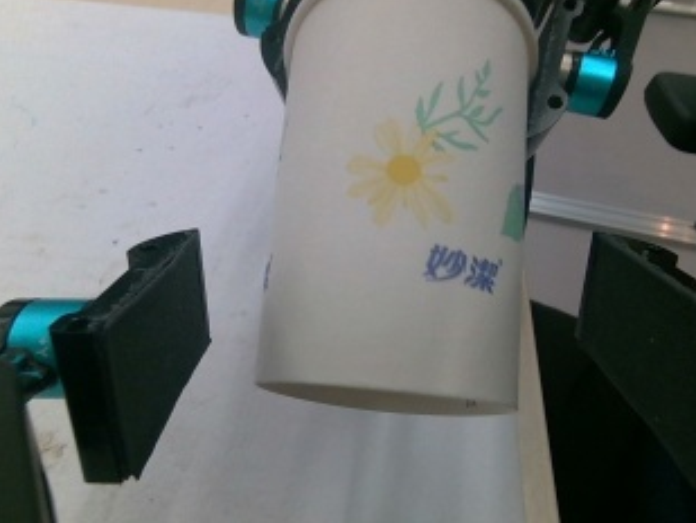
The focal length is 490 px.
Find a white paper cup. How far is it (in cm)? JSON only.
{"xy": [390, 337], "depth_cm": 8.5}
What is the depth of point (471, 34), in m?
0.10
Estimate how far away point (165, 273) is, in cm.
8.4
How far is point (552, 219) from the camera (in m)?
1.16
